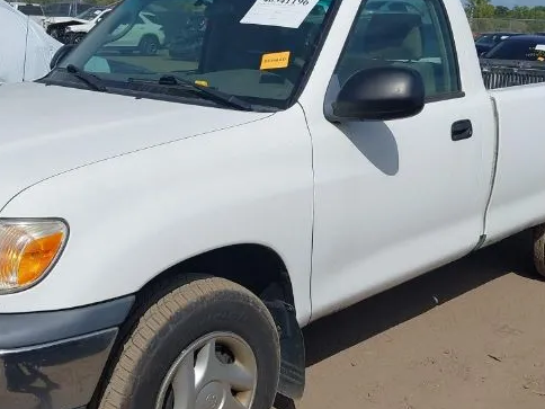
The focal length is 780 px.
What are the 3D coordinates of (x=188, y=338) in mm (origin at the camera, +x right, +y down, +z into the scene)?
(-279, 446, 2583)

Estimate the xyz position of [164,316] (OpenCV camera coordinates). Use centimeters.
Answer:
(-35, 36, 251)

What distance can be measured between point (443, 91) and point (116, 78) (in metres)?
1.54

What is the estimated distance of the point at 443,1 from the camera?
3925mm

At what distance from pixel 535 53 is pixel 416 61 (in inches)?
418

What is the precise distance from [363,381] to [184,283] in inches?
58.2

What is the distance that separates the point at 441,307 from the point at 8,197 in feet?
10.5

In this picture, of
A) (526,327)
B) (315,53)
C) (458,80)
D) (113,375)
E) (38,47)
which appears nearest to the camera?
(113,375)

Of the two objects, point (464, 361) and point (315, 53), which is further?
point (464, 361)

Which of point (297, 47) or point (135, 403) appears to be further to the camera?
point (297, 47)

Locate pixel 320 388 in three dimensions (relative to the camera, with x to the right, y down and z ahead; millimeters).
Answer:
(224, 866, 3702)

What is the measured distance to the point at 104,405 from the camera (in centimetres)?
245

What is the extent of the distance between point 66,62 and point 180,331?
1.93 metres

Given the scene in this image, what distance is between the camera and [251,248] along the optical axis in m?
2.87

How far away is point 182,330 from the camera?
2544mm

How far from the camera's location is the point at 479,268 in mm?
5592

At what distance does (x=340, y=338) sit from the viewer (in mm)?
4256

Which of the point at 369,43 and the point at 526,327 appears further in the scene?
the point at 526,327

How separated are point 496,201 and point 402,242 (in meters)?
0.87

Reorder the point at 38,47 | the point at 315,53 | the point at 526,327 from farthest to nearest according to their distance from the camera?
1. the point at 38,47
2. the point at 526,327
3. the point at 315,53

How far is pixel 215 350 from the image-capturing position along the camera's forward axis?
2.81 metres

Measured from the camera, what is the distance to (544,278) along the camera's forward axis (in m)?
5.37

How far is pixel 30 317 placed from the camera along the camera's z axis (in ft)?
7.27
